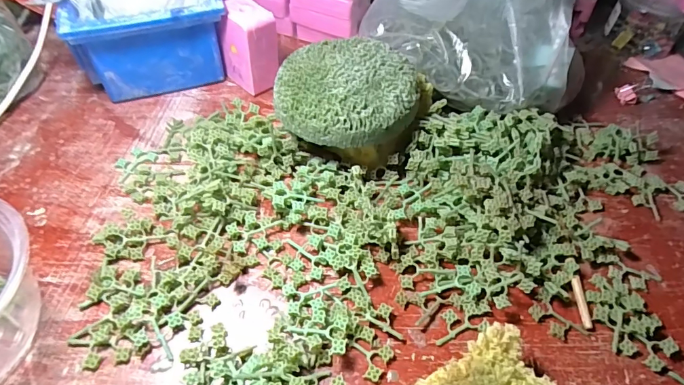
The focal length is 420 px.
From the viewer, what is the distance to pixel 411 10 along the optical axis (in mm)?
356

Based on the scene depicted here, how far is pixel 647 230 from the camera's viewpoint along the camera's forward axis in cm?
30.3

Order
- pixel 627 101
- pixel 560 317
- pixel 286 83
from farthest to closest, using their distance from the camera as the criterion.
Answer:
pixel 627 101, pixel 286 83, pixel 560 317

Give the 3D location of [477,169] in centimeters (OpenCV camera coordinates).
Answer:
(9.3, -1.6, 28.8)

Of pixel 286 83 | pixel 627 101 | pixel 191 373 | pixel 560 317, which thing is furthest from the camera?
pixel 627 101

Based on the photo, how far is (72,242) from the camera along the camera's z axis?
27.8 centimetres

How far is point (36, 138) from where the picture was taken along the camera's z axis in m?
0.338

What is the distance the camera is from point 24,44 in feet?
1.203

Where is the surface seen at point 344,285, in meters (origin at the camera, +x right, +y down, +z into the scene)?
(0.001, 0.058, 0.260)

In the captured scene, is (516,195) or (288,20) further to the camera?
(288,20)

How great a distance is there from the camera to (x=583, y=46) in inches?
18.42

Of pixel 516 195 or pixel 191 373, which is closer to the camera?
pixel 191 373

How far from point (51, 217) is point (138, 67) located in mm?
140

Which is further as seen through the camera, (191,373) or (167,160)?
(167,160)

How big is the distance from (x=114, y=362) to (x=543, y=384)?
0.222m

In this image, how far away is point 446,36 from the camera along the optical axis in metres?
0.331

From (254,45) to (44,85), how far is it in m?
0.201

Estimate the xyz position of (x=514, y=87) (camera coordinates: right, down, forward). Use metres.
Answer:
(0.135, -0.082, 0.330)

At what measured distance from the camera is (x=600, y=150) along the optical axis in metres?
0.346

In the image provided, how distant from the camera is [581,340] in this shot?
0.249m

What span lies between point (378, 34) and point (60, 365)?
0.331 meters

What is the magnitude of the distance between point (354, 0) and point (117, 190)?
267mm

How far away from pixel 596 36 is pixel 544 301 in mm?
364
